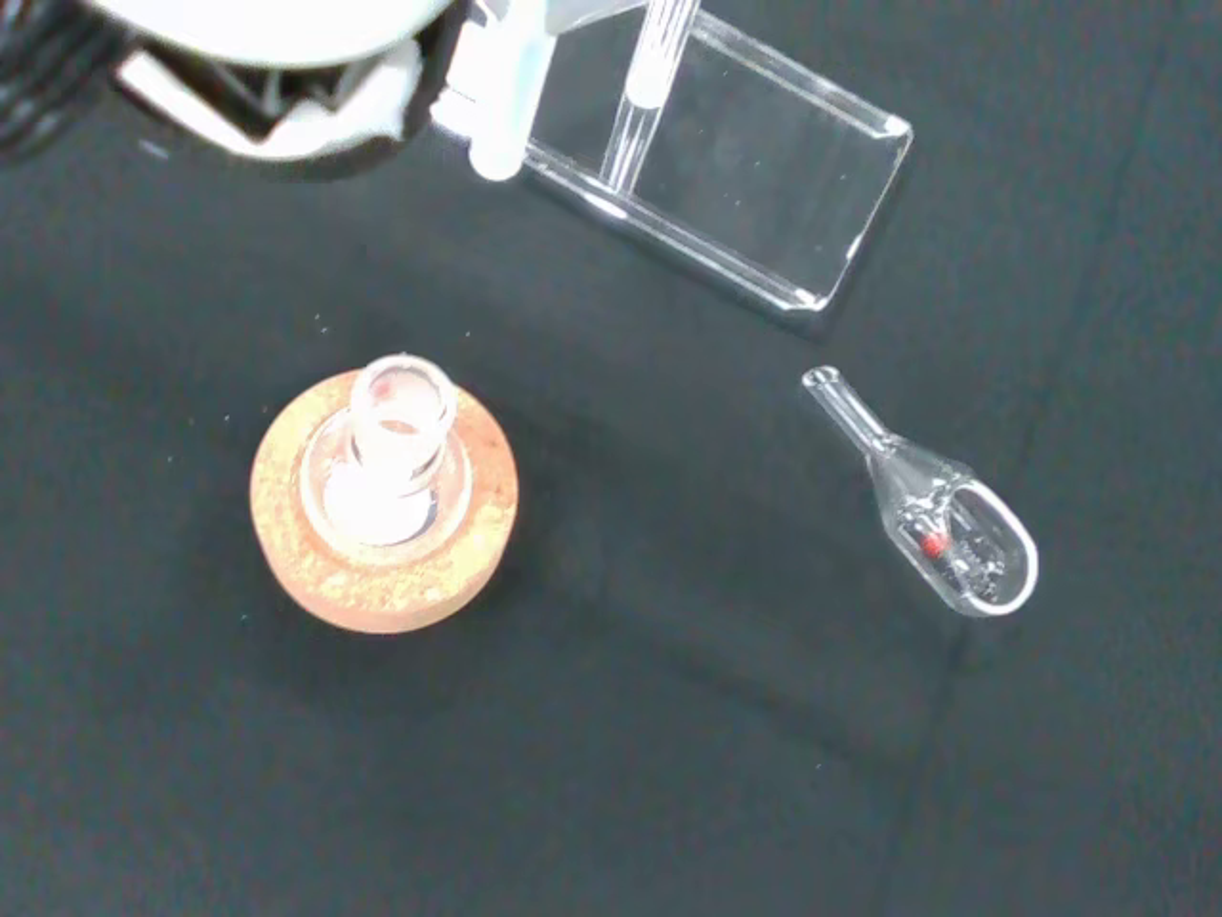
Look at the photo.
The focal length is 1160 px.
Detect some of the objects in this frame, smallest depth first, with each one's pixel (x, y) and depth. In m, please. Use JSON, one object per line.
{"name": "clear glass tube", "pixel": [386, 476], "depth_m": 0.325}
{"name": "cork ring stand", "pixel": [384, 497], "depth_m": 0.336}
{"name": "clear glass scoop", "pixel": [955, 532], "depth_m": 0.404}
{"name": "clear glass tube", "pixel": [629, 130], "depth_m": 0.448}
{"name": "clear plastic tray", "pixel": [676, 127], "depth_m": 0.453}

